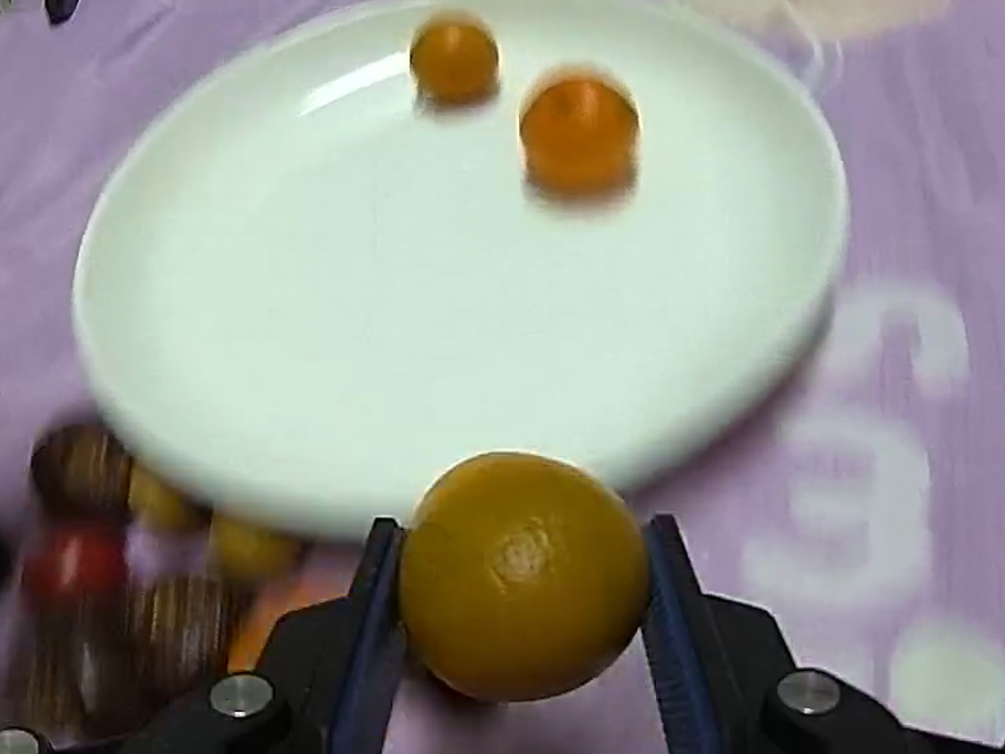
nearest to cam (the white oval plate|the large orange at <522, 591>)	the large orange
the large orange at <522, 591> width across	3.3 cm
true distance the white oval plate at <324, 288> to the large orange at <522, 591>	18.8 cm
